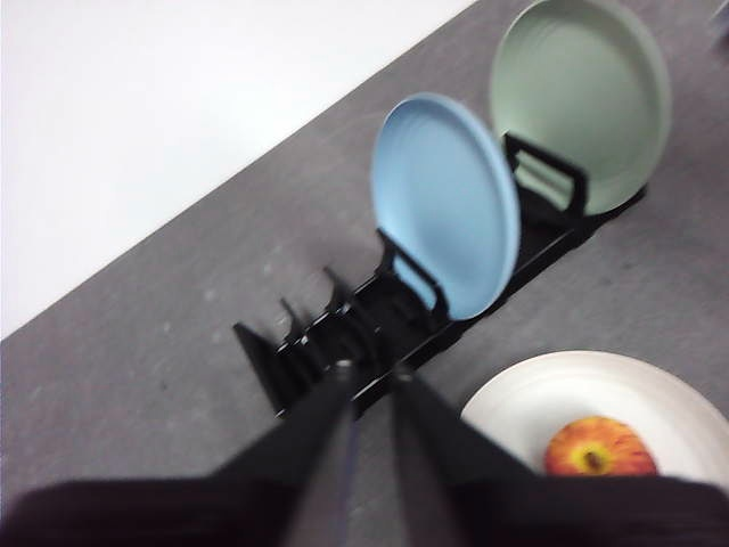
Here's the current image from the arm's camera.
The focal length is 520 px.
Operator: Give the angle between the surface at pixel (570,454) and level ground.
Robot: 13°
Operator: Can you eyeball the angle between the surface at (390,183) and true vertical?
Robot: 31°
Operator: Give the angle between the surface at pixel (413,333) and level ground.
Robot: 6°
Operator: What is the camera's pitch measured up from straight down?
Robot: 44°
